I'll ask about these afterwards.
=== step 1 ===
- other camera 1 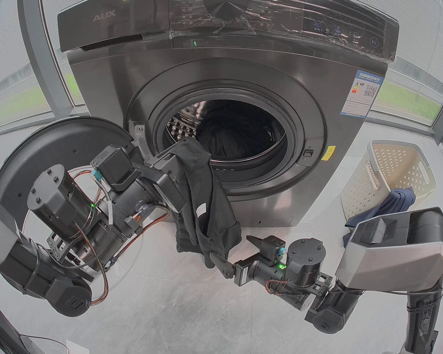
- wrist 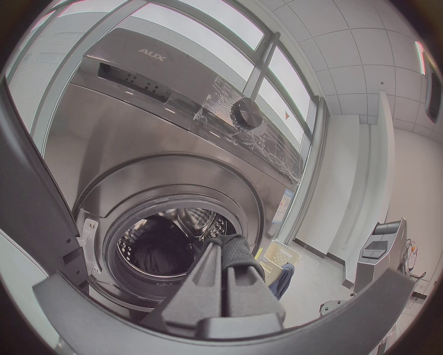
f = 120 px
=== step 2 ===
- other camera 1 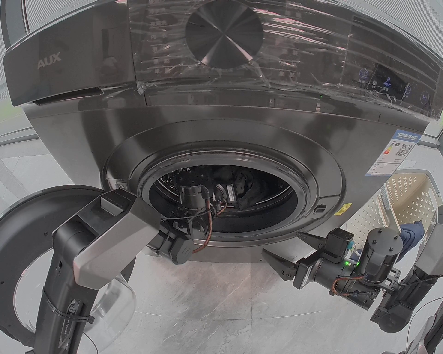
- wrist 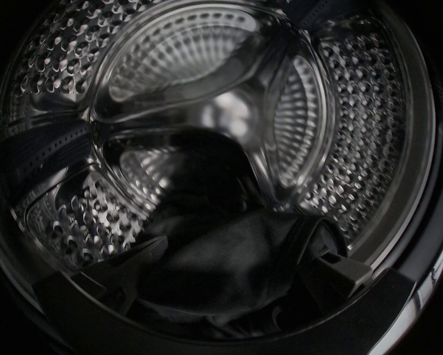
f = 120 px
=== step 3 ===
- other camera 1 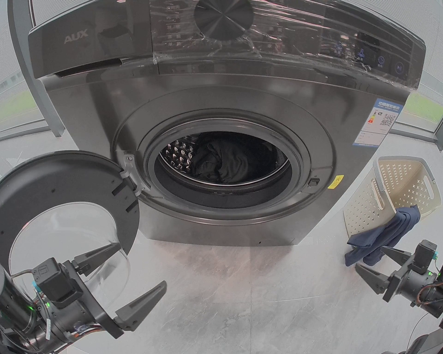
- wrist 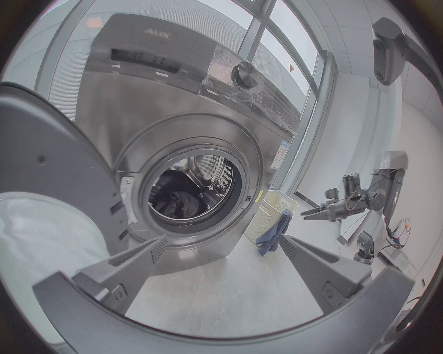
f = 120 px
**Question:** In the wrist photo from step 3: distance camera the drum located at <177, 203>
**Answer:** Estimated at 472 mm.

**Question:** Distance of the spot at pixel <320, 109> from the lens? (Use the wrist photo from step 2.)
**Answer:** Estimated at 208 mm.

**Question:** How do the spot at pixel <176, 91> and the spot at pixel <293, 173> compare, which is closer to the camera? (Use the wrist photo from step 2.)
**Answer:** Pretty sure it's the spot at pixel <176, 91>.

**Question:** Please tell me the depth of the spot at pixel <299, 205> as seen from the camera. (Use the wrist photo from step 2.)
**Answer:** Close to 262 mm.

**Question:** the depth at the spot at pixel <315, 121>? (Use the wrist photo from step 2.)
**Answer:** Roughly 222 mm.

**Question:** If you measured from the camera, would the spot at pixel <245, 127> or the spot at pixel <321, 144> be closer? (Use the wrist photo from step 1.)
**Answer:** Should be the spot at pixel <245, 127>.

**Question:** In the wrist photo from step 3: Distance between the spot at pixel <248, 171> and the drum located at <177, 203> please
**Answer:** Roughly 314 mm in a straight line.

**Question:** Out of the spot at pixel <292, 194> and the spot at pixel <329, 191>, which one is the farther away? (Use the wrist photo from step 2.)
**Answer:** The spot at pixel <292, 194> is farther.

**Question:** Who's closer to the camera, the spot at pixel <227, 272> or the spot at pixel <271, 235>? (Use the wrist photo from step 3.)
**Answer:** The spot at pixel <227, 272> sits closer.

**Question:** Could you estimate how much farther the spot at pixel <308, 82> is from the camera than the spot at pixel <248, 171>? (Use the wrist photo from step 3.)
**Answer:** My estimate is 984 mm.

